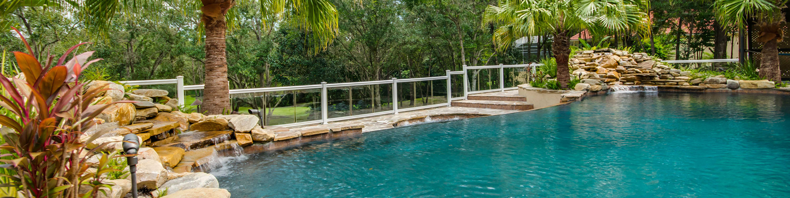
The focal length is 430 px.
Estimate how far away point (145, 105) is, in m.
6.637
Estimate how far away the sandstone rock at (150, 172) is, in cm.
404.7
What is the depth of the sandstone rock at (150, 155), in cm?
478.5
